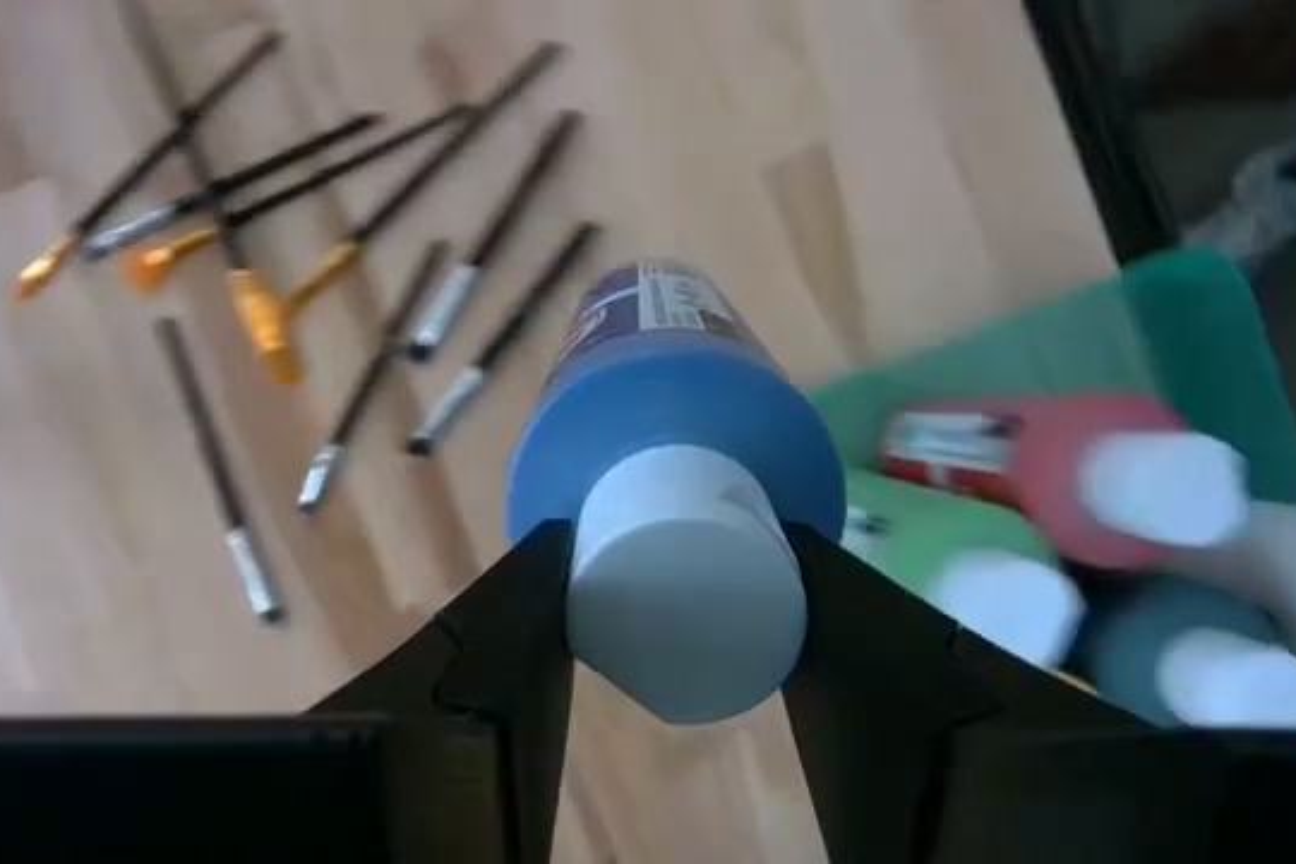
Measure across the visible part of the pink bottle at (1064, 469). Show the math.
Real size ≈ 4.5 cm
Edges: (1064, 397), (1064, 555)
Size in pixels = 555 − 397 = 158 px
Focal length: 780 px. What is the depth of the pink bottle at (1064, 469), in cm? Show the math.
Depth = focal length × real size / size in pixels = 780 × 4.5 / 158 = 22.2 cm
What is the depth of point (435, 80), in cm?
35.3
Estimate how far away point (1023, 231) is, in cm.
34.6
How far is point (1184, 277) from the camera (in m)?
0.29
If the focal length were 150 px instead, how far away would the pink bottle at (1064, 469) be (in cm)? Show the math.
Depth = focal length × real size / size in pixels = 150 × 4.5 / 158 = 4.3 cm
